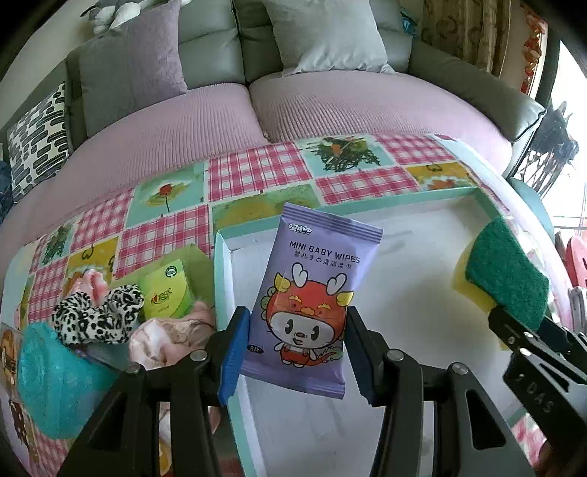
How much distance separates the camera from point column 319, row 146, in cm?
29.5 cm or so.

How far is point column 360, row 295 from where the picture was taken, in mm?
Approximately 169 mm.

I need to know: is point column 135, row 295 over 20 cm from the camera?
no

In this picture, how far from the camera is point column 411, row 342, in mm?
It's roughly 143 mm from the lens.

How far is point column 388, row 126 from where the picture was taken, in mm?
Looks like 366 mm.

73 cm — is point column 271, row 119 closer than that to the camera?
yes

